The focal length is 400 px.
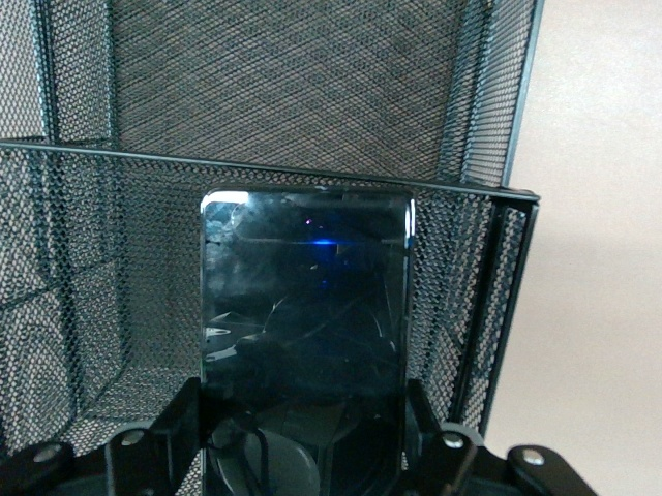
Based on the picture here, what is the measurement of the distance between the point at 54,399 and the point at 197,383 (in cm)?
17.3

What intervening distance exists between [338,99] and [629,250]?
252mm

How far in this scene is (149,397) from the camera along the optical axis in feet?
1.028

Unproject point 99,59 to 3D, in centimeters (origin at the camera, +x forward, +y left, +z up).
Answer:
(26.4, 15.6, 12.7)

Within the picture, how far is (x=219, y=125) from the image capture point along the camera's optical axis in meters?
0.287

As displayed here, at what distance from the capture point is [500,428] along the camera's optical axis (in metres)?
0.352

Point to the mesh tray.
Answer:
(311, 84)

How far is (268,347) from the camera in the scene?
0.143 metres

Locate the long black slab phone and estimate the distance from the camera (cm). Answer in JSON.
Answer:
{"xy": [305, 300], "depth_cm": 14.1}

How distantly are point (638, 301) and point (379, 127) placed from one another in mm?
252

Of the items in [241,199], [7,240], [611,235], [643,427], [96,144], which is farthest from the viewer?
[643,427]

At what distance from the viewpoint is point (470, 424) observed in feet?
0.620

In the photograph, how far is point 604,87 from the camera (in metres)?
0.278

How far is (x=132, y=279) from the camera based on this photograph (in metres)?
0.312

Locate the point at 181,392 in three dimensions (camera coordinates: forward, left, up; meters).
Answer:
(0.138, 0.053, -0.050)

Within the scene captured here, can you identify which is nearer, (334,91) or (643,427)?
(334,91)

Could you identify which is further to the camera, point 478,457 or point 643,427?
point 643,427

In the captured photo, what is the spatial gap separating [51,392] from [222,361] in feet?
0.579

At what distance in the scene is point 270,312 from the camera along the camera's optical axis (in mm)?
142
